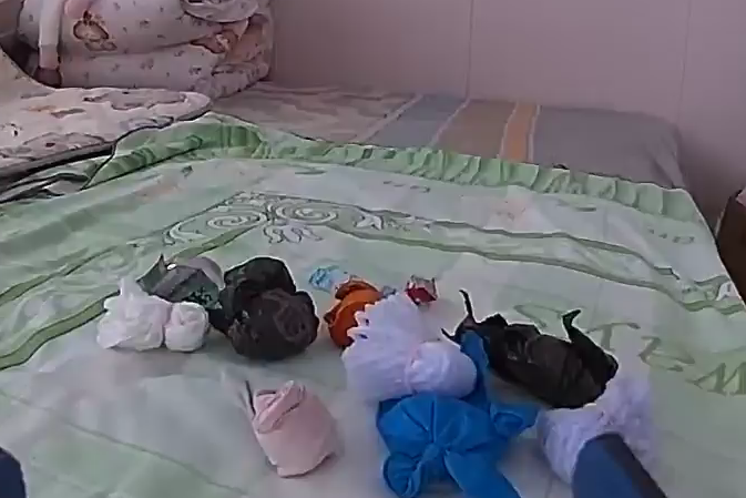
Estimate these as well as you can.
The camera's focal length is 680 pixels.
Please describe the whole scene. A group of crumpled and knotted bags and wads in white, black, blue, pink and orange lies on a pale green and white patterned sheet. Folded floral bedding and a striped cover are behind them, against a plain light wall. Dark blue gripper tips show at the bottom edge of the view.
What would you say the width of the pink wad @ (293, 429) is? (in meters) 0.040 m, roughly.
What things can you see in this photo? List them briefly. Crumpled bags and wads, small wrappers, a bed sheet, folded bedding
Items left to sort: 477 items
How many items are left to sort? 477 items
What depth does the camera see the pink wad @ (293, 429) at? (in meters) Its depth is about 0.351 m.
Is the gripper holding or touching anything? Not clearly holding anything; one tip is near a white wad
